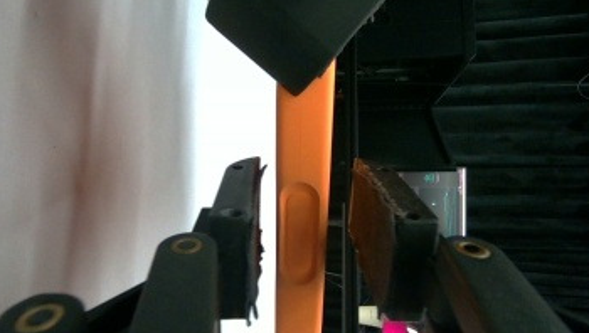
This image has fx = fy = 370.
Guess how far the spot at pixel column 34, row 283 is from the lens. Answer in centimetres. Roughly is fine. 10 centimetres, roughly.
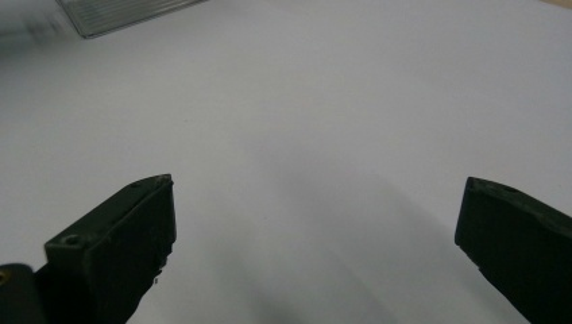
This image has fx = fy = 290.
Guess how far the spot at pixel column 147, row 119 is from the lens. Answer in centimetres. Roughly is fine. 20 centimetres, roughly.
